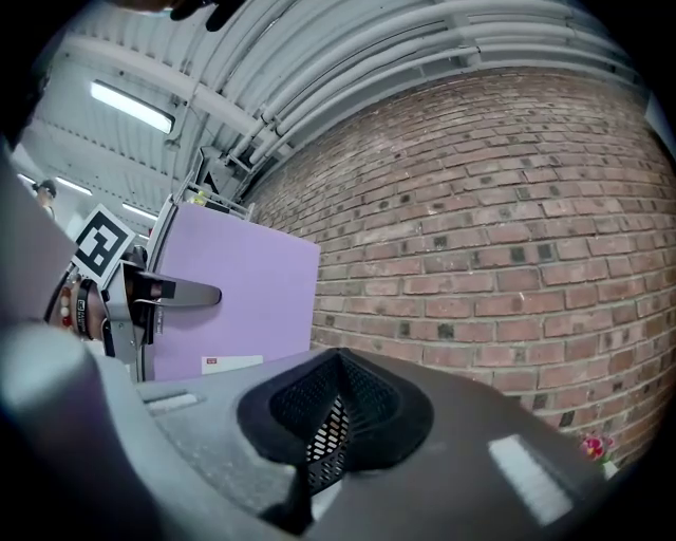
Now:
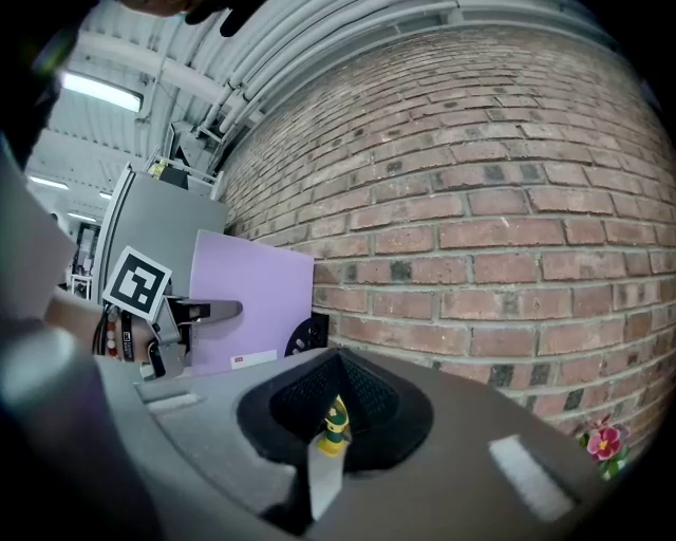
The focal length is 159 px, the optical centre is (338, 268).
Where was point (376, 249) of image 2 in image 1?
[426, 313]
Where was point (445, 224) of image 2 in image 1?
[479, 297]
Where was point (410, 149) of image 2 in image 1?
[453, 226]
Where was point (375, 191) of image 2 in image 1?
[424, 262]
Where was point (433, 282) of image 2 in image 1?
[469, 341]
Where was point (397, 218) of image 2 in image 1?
[444, 289]
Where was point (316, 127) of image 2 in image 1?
[358, 180]
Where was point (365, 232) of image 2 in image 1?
[417, 298]
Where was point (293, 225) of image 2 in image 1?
[344, 278]
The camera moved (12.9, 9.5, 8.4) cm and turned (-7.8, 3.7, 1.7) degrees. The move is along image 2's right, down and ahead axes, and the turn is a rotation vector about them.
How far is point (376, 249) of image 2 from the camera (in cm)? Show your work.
In image 1: (426, 313)
Lens distortion: too large to triangulate
Depth by eye ≈ 31.7 cm
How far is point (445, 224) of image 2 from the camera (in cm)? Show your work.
In image 1: (479, 297)
Lens distortion: too large to triangulate
Depth by eye ≈ 24.9 cm
